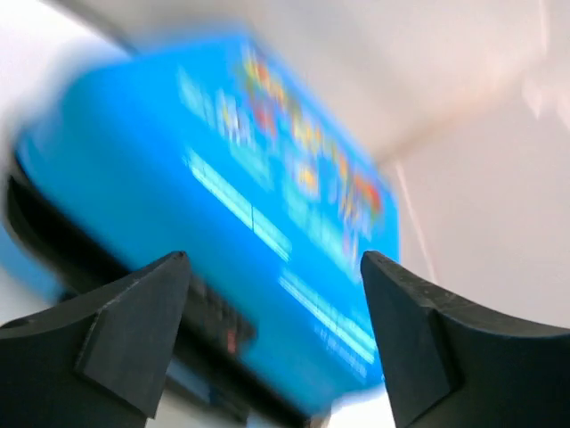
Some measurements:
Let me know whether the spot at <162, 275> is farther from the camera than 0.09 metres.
yes

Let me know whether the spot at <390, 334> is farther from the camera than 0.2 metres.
no

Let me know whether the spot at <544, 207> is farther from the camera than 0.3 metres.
yes

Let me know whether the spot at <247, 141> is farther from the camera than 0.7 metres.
no

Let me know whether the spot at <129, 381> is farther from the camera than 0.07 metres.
yes

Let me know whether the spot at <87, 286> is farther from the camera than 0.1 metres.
yes

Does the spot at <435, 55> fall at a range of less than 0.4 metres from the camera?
no

